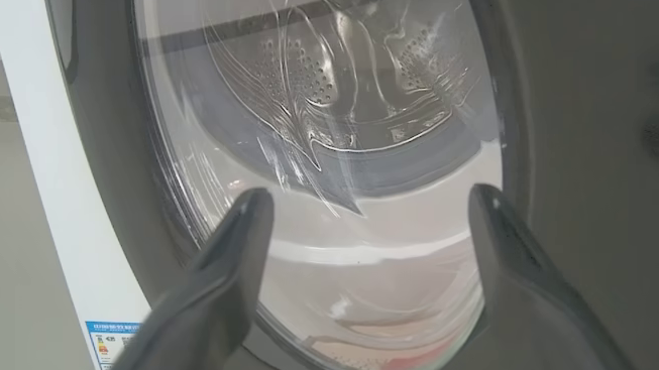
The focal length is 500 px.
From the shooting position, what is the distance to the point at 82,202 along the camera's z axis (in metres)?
0.475

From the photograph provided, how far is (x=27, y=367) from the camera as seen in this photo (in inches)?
26.63

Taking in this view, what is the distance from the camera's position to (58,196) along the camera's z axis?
0.472 meters

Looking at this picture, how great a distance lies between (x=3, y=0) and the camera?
35.6cm
